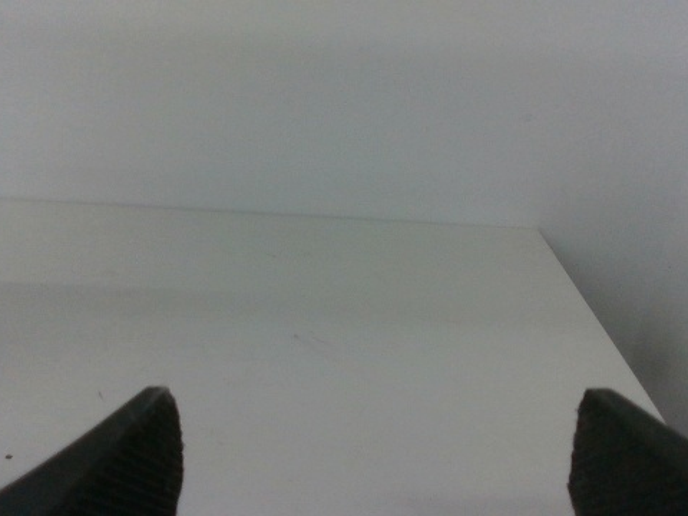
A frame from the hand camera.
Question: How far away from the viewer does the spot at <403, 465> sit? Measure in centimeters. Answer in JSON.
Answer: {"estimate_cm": 35.9}

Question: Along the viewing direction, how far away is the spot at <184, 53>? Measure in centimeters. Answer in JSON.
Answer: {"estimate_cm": 57.5}

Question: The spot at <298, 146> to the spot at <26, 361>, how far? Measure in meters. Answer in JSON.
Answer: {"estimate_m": 0.312}

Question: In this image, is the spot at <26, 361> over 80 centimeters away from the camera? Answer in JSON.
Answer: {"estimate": false}

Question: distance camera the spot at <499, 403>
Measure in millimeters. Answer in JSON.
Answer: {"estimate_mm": 414}

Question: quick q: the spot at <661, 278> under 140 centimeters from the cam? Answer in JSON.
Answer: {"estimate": true}

